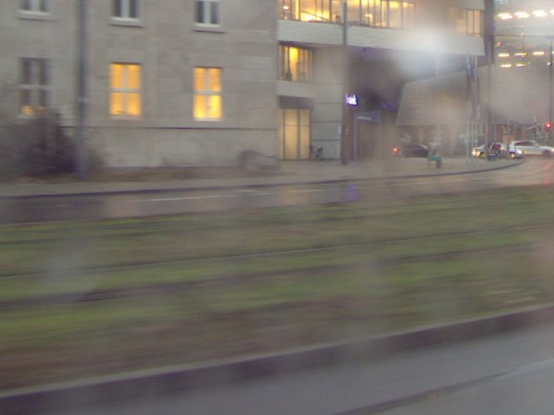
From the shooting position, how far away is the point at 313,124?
59.5 m

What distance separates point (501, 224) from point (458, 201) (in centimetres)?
422

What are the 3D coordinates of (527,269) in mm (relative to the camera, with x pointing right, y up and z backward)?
(2494, -585, -7958)

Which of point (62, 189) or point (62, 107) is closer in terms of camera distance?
point (62, 189)

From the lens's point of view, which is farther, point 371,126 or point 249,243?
point 371,126

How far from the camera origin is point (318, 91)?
59166 mm

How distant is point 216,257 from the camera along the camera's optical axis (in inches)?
330

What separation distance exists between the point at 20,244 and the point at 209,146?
817 inches

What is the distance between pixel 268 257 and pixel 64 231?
11.9 ft

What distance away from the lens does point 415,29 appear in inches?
2397

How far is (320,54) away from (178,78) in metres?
31.4

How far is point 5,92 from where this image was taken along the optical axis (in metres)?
26.1

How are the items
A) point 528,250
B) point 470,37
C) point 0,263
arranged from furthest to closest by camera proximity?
point 470,37 > point 528,250 > point 0,263

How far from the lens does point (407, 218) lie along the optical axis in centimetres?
1282

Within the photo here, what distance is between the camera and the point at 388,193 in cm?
1850

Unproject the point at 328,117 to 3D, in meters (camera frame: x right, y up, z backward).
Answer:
(3.89, 6.64, -59.00)

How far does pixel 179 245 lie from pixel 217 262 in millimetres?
1148

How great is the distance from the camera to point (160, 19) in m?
28.4

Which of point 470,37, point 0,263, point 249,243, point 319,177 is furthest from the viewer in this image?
point 470,37

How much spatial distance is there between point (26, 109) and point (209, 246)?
1960 centimetres

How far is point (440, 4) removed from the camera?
62.2 meters

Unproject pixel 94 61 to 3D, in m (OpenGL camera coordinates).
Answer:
(-6.56, 5.05, -27.38)

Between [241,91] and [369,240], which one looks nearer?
[369,240]
